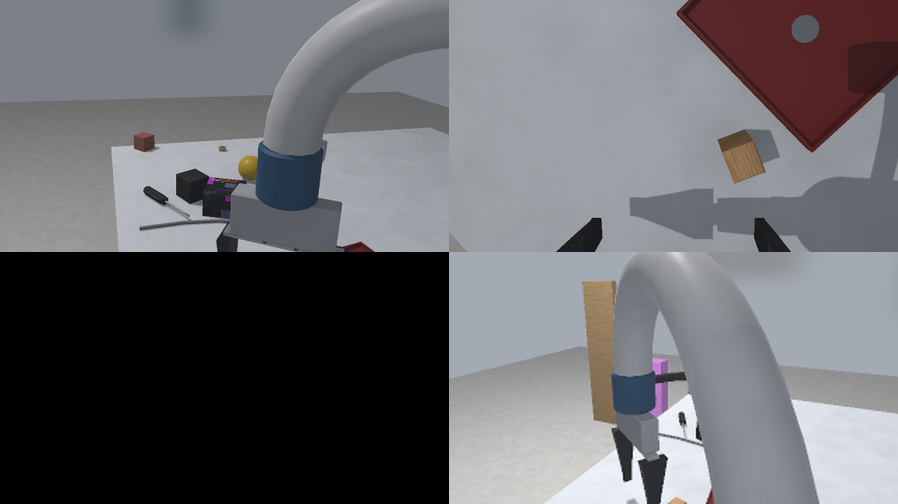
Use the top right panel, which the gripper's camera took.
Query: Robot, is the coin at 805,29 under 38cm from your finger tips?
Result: Yes
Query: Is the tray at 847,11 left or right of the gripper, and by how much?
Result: Right by 126mm
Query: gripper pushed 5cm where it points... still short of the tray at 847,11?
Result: No
